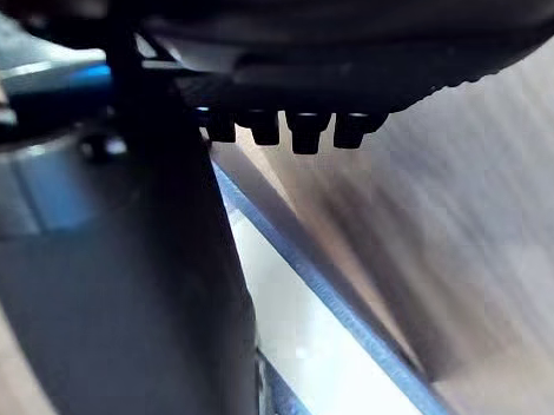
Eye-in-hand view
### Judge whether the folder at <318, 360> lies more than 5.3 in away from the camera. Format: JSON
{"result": false}

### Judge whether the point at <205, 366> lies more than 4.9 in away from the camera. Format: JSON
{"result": false}

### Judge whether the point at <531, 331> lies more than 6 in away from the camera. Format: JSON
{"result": true}

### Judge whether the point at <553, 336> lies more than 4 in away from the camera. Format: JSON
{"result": true}

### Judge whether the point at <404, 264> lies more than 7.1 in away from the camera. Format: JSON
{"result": true}

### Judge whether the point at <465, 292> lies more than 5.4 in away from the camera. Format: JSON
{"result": true}

